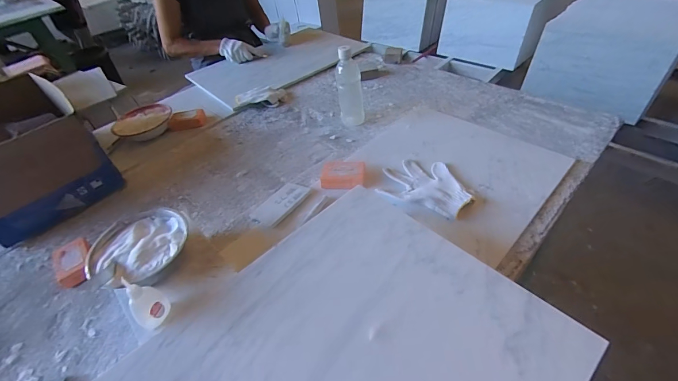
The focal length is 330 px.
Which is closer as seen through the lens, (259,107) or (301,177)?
(301,177)

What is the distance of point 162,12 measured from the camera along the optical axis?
1.173m

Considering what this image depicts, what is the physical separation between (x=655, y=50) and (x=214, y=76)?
1973 mm

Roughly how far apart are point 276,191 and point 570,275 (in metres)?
1.354

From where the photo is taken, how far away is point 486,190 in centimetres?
68.6

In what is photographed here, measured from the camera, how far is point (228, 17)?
128.7cm

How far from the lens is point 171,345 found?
43.5 cm

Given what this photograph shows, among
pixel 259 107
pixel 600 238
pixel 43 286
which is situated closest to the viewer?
pixel 43 286

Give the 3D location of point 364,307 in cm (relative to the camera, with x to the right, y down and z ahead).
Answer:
(3.3, 15.4, 43.7)

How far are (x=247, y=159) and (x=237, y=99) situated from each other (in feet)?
0.891

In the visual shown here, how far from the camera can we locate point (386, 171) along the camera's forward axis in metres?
0.742

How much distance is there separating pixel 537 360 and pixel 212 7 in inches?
54.06

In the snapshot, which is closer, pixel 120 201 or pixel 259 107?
pixel 120 201

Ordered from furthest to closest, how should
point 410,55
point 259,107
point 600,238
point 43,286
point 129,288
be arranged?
point 410,55 → point 600,238 → point 259,107 → point 43,286 → point 129,288

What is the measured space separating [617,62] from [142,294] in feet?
7.354

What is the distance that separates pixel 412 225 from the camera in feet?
1.730

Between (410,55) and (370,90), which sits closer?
(370,90)

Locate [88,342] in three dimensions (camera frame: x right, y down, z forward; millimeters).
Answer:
(-415, 252, 554)

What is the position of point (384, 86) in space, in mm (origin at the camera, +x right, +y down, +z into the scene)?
(143, -328, 1058)

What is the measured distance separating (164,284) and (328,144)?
50.6 centimetres

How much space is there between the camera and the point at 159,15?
1.174 meters

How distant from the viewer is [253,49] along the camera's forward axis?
4.076 feet

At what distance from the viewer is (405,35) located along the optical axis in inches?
104.87
